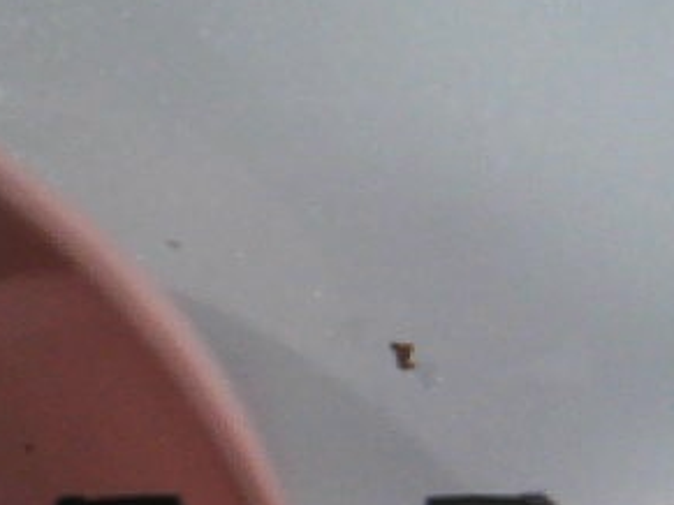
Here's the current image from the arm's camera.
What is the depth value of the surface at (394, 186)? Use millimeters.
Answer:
149 mm
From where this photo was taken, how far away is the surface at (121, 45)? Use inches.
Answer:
5.9 in
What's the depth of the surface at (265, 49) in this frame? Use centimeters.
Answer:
14.9 cm
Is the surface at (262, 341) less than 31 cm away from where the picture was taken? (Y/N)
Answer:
Y
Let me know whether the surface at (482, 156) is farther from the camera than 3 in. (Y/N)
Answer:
Y
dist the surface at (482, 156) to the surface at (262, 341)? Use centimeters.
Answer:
3.8 cm
